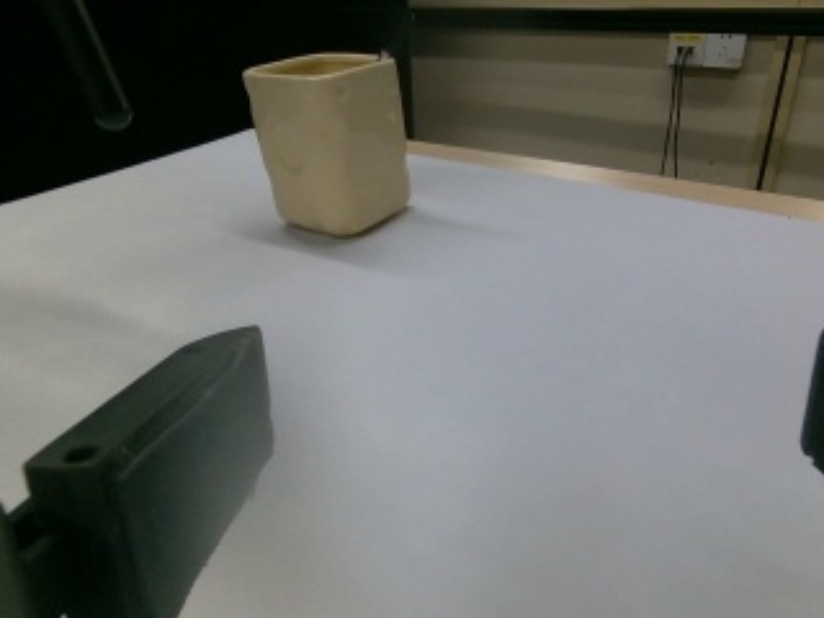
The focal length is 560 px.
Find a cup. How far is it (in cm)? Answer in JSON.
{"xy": [325, 96], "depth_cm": 33.6}
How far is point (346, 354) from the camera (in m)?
0.28
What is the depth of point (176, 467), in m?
0.07
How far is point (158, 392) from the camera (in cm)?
6.9
